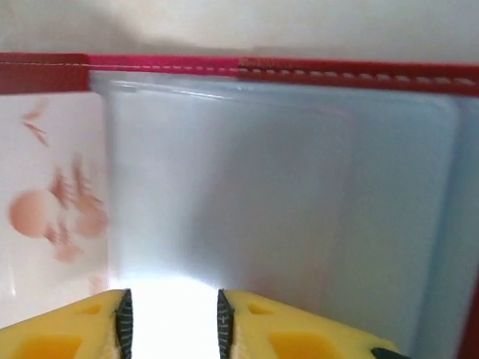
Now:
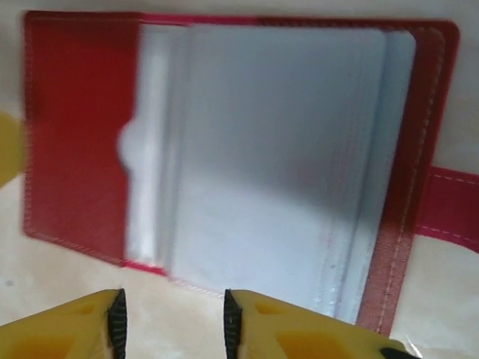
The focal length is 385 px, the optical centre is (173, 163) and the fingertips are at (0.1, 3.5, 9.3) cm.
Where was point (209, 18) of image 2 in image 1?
[174, 59]
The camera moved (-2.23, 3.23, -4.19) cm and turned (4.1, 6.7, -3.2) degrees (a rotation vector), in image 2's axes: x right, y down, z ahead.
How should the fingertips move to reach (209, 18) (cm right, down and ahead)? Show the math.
In image 1: (174, 59)
Lens distortion: small
With the camera's turn undone = (174, 59) rotated by (-4.1, -6.7, 3.2) degrees = (134, 87)
Shift in x = 134 - 209 = -75 px
Pixels from centre = 134 - 173 = -39 px
Depth = (focal length · move right - pixels from centre · move ahead) / shift = (385 · (-2.23) - (-39) · (-4.19)) / (-75) = (-858.55 - 163.41) / (-75) = -1021.96 / (-75) = 13.6 cm
Right of the camera = (x - centre x) · depth / focal length = (209 - 173) · 13.6 / 385 = 1.3 cm
Down from the camera = (y - centre y) · depth / focal length = (18 - 163) · 13.6 / 385 = -5.1 cm
Offset = (right, down, depth) - fingertips = (1.3, -5.1, 13.6) - (0.1, 3.5, 9.3) = (1.2, -8.6, 4.3) cm
Between the fingers? no
